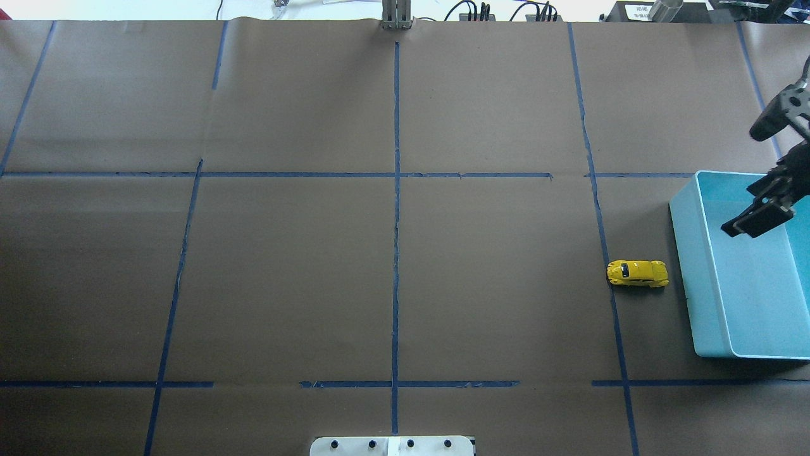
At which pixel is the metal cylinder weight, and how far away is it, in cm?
(660, 11), 107.9 cm
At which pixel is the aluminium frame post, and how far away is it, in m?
(397, 14), 0.990 m
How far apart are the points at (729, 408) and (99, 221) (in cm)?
119.0
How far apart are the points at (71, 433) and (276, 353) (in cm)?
34.7
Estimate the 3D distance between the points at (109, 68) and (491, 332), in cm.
99.3
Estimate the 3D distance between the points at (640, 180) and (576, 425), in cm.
49.1
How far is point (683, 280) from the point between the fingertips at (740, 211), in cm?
20.8
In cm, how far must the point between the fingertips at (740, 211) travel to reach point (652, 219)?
21.7
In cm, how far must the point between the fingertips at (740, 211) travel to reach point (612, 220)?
23.0
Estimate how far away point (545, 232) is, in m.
0.858
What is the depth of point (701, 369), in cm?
77.0
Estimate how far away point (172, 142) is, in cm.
92.3
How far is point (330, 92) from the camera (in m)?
0.972
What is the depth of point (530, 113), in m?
0.953
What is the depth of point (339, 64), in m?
0.996
